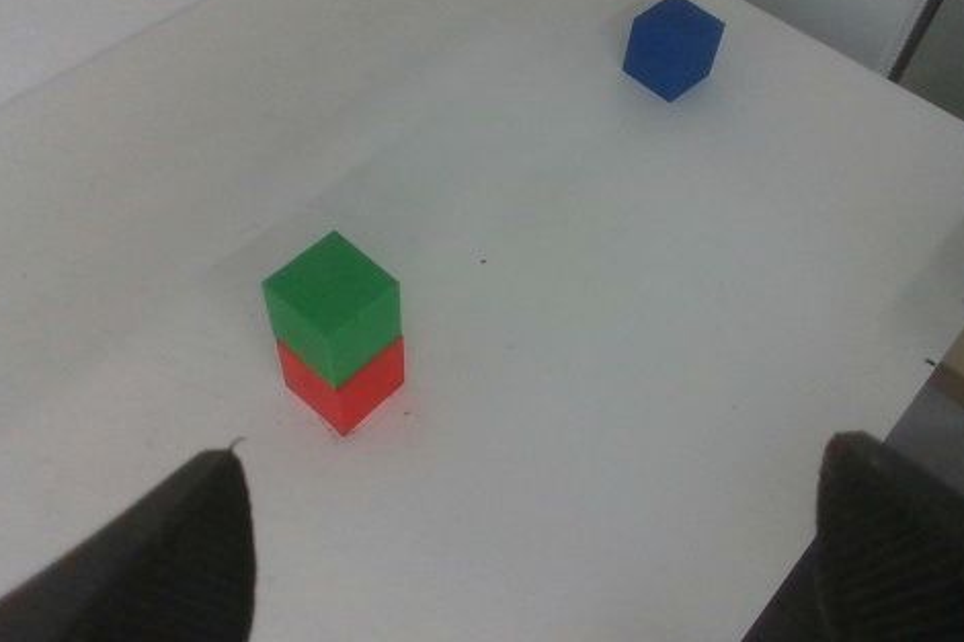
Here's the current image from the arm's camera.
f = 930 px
1. Judging by the image, how wide do you think the blue cube is? Use inches.
2.6 inches
2. camera to the blue cube distance pls
Use inches.
26.7 inches
